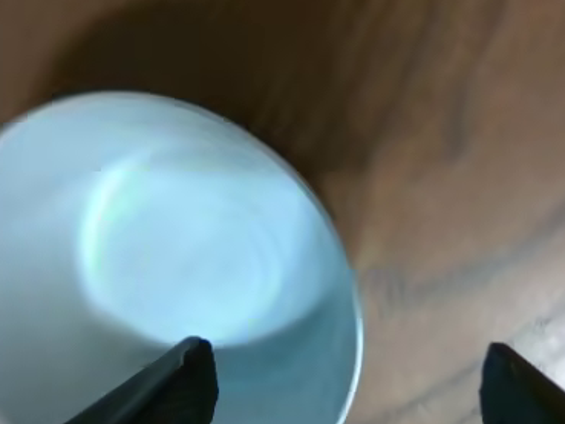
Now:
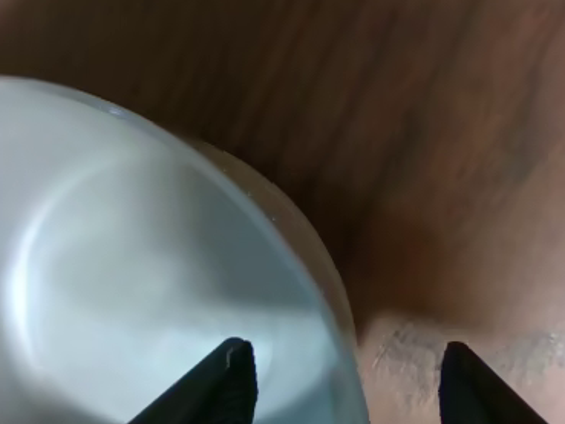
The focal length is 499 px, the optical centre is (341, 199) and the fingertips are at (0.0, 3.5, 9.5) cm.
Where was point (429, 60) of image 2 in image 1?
[393, 77]
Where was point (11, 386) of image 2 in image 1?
[79, 310]
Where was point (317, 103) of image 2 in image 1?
[318, 104]
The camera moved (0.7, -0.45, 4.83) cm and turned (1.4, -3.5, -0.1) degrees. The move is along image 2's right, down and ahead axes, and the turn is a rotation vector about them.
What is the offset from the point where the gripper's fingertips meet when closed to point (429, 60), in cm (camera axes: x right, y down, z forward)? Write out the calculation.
Same point in image 1: (393, 77)
Lens distortion: small
Corrected for the turn = (393, 77) rotated by (-1.4, 3.5, 0.1) degrees = (424, 89)
Shift in y = 89 - 60 = 29 px
Pixels from centre = 89 - 199 = -110 px
Depth = (focal length * move down - pixels from centre * move ahead) / shift = (499 * (-0.45) - (-110) * 4.83) / 29 = (-224.55 - (-531.3)) / 29 = 306.75 / 29 = 10.6 cm
Right of the camera = (x - centre x) * depth / focal length = (429 - 341) * 10.6 / 499 = 1.9 cm
Down from the camera = (y - centre y) * depth / focal length = (60 - 199) * 10.6 / 499 = -3.0 cm
From the fingertips = (right, down, depth) - fingertips = (1.9, -3.0, 10.6) - (0.0, 3.5, 9.5) = (1.9, -6.5, 1.1) cm
Between the fingers? no
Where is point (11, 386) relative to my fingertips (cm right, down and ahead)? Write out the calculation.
Same point in image 1: (79, 310)
Lens distortion: small
Corrected for the turn = (79, 310) rotated by (-1.4, 3.5, 0.1) degrees = (115, 319)
Shift in x = 115 - 11 = 104 px
Pixels from centre = 115 - 341 = -226 px
Depth = (focal length * move right - pixels from centre * move ahead) / shift = (499 * 0.7 - (-226) * 4.83) / 104 = (349.3 - (-1091.58)) / 104 = 1440.88 / 104 = 13.9 cm
Right of the camera ~ -9.4 cm
Down from the camera ~ 5.2 cm
From the fingertips = (right, down, depth) - fingertips = (-9.4, 5.2, 13.9) - (0.0, 3.5, 9.5) = (-9.4, 1.7, 4.4) cm
Between the fingers? no
